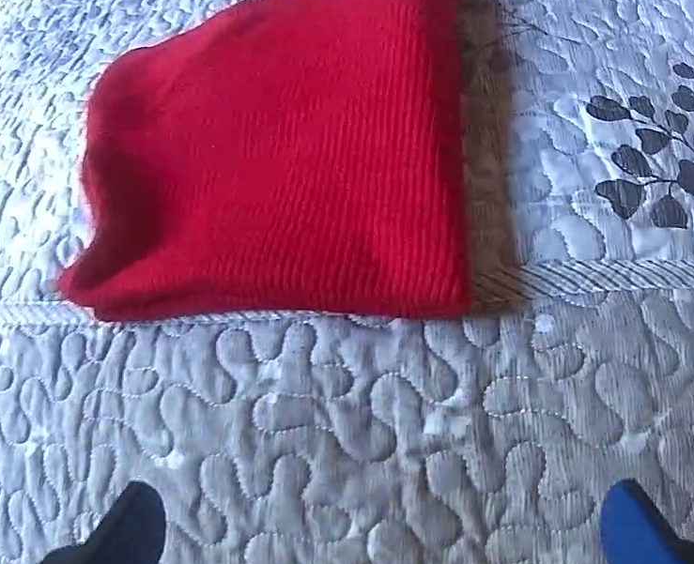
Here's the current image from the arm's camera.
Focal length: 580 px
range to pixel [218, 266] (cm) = 27.6
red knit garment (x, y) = [279, 152]
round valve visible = no
